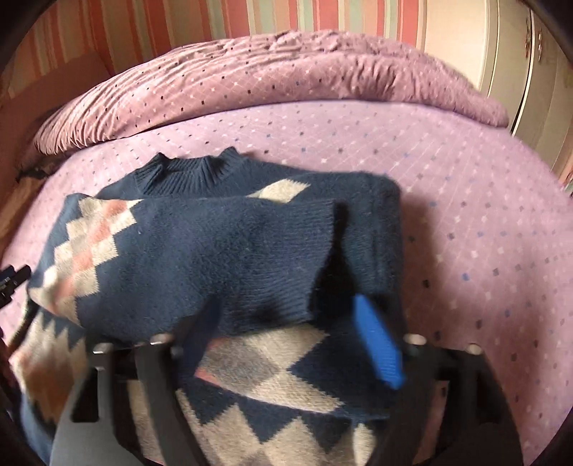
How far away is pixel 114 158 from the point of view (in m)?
0.368

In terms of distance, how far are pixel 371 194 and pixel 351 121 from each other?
0.835 ft

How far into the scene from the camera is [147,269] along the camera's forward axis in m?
0.160

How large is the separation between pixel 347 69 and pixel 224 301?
0.518 meters

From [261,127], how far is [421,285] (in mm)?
334

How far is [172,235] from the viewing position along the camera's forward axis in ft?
0.589

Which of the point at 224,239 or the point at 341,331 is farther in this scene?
the point at 224,239

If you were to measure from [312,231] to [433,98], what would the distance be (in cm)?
57.6

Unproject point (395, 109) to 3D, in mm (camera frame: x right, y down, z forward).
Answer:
(249, -290, 402)

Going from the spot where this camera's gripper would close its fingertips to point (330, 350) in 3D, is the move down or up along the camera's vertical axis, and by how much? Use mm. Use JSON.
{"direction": "down", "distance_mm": 27}

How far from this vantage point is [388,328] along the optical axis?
79 millimetres

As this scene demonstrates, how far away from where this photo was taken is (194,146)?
32.9 cm

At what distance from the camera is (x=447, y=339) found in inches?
5.23

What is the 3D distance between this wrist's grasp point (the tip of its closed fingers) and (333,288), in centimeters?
2.8

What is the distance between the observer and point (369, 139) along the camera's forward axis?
308mm

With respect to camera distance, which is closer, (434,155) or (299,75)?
(434,155)

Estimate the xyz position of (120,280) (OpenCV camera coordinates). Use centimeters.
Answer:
(-14.9, 4.0, 15.3)

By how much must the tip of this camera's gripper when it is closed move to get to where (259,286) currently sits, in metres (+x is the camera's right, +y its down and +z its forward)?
(-0.019, -0.004, 0.010)

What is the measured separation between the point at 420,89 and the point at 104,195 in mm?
727

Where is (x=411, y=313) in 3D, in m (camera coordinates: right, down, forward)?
(0.102, 0.063, 0.153)

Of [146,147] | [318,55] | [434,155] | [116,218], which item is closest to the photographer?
[116,218]

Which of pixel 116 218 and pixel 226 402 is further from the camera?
pixel 116 218

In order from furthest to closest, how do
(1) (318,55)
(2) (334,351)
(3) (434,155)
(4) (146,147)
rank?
(1) (318,55) > (4) (146,147) > (3) (434,155) > (2) (334,351)

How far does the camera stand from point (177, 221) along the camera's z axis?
189mm

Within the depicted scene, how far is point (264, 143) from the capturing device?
1.021 ft

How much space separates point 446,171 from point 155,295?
0.387 meters

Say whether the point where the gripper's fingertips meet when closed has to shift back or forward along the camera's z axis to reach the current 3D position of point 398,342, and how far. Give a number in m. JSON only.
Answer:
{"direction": "back", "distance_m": 0.060}
